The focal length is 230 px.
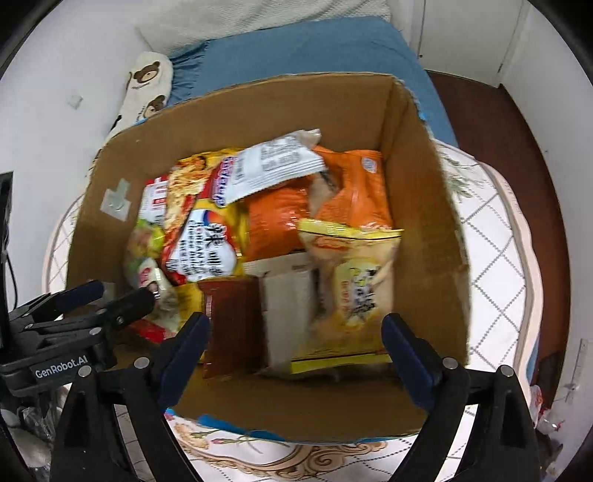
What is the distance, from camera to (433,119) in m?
0.572

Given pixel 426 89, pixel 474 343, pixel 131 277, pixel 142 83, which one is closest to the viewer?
pixel 474 343

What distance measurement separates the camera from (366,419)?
0.340ft

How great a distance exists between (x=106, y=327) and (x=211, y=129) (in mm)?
208

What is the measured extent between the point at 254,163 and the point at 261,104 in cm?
6.7

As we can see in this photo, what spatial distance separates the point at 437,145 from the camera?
117 mm

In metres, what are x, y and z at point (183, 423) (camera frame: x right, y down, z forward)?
(-0.145, 0.224, 0.207)

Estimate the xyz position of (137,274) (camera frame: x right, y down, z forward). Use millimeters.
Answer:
(-176, 26, 210)

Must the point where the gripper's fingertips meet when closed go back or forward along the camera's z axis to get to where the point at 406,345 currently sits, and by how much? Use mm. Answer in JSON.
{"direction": "back", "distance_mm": 49}

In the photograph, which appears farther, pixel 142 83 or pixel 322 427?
pixel 142 83

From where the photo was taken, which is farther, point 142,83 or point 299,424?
point 142,83

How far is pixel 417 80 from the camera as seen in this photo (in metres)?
0.608

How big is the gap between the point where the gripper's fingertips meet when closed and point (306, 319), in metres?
0.054

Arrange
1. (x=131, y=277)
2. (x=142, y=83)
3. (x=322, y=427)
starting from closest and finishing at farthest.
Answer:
(x=322, y=427), (x=131, y=277), (x=142, y=83)

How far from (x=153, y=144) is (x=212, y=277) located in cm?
17.7

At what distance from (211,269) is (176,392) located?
0.154 m

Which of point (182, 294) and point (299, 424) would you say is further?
point (182, 294)

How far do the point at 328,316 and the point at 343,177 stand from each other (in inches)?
4.62

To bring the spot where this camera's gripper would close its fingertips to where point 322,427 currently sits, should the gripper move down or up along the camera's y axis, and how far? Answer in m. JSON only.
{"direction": "down", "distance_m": 0.062}

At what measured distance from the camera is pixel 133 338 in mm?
228

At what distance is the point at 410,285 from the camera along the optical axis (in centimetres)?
16.5

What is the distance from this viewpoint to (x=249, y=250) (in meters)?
0.211

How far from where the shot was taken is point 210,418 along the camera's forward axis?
0.100m

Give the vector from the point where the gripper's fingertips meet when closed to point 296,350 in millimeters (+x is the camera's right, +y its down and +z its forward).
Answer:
(0, 43, 42)

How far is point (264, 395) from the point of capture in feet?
0.487

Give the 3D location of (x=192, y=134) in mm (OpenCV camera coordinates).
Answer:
(-112, -129, 209)

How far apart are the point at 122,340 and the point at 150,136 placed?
258mm
